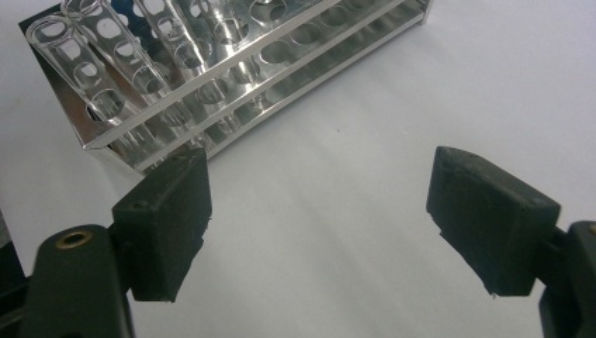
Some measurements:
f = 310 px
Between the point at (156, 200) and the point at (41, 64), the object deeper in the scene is the point at (41, 64).
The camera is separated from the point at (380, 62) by 9.2 in.
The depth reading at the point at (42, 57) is 6.2 in.
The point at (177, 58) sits 5.9 in from the camera.
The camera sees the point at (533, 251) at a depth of 2.8 in.
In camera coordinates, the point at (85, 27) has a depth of 6.4 in.
